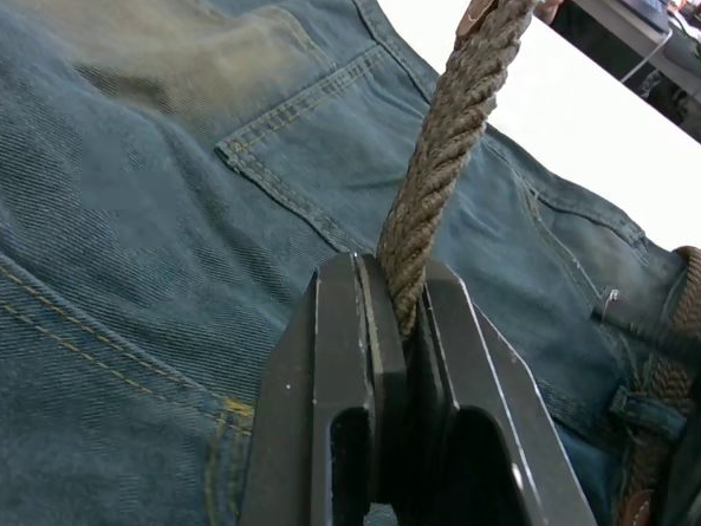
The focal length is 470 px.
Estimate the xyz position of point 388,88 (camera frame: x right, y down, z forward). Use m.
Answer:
(0.023, -0.105, 0.279)

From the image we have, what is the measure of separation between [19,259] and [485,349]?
0.123 meters

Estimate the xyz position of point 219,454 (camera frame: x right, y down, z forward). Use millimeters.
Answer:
(-35, 50, 122)

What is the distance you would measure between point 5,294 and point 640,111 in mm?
586

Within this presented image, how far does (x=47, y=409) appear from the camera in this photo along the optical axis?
0.113 meters

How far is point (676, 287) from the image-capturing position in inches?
9.02

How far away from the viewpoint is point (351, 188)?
0.208 metres

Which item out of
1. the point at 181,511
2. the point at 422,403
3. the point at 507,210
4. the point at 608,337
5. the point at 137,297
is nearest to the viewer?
the point at 422,403

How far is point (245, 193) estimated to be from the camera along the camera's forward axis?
18.0 cm

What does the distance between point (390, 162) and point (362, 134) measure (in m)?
0.021

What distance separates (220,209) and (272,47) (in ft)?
0.357

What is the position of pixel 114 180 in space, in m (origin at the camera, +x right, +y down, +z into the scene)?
(-0.078, -0.027, 0.151)

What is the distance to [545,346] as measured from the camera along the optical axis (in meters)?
0.199

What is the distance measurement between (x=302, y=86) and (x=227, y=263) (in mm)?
118

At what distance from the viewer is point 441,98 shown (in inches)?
3.12

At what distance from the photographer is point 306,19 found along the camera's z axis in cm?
25.9

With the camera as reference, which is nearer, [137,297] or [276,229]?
[137,297]

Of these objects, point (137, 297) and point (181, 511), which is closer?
point (181, 511)

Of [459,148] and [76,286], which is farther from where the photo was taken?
[76,286]

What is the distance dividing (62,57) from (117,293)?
10.0 centimetres

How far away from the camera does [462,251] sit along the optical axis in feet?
0.710

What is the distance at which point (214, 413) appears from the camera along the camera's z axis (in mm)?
127

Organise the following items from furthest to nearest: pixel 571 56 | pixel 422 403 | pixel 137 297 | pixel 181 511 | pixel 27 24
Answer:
pixel 571 56, pixel 27 24, pixel 137 297, pixel 181 511, pixel 422 403
